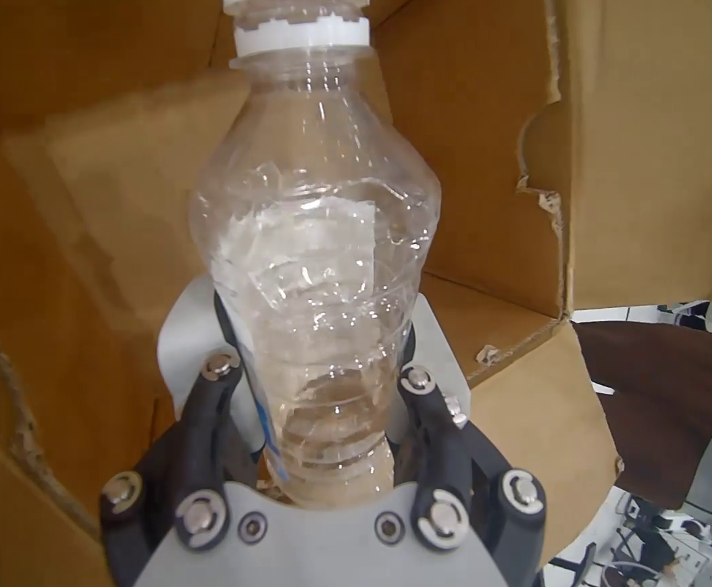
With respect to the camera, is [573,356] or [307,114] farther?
[573,356]

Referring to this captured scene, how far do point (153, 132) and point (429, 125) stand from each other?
221 millimetres

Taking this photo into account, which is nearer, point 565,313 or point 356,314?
point 356,314

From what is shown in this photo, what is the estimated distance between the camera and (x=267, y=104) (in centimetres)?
7.6

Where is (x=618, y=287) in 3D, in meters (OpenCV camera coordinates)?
(0.193, -0.004, 0.245)

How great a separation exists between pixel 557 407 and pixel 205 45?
32.0 centimetres

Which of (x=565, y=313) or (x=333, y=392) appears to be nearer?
(x=333, y=392)

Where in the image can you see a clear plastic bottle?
[310,231]

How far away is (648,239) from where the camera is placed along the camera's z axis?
0.226 meters

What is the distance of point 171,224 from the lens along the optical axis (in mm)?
235

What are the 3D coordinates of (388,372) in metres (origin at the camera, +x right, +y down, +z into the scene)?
(0.010, 0.025, 0.103)

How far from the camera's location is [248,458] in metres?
0.091

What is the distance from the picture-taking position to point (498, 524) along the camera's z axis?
6.7cm

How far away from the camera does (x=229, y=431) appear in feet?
0.270

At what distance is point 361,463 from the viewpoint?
114 mm

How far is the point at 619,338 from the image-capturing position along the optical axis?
785 mm

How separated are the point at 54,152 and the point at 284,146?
0.731 ft

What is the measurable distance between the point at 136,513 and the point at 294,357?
0.051 metres
